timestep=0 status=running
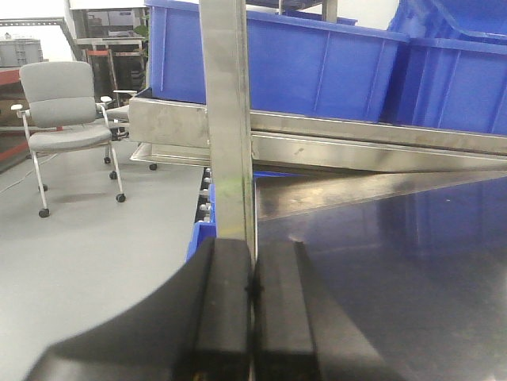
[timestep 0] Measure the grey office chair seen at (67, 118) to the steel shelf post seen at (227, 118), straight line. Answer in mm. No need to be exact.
2448
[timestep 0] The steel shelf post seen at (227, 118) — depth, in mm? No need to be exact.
556
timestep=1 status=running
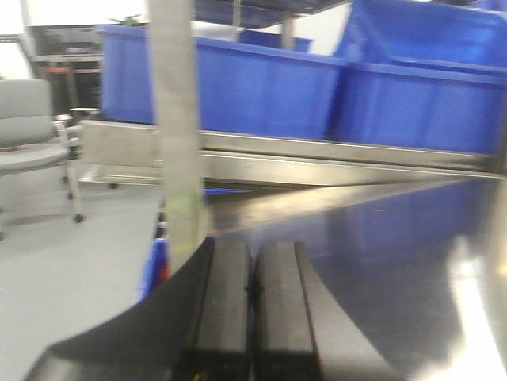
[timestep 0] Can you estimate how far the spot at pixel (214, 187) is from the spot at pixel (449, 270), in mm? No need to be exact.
322
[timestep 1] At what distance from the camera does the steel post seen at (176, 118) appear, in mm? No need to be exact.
552
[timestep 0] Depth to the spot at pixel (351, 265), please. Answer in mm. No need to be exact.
373
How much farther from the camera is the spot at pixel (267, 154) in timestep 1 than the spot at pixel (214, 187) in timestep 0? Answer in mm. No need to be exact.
106
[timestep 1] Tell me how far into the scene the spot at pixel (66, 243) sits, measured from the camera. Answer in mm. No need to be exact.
2189
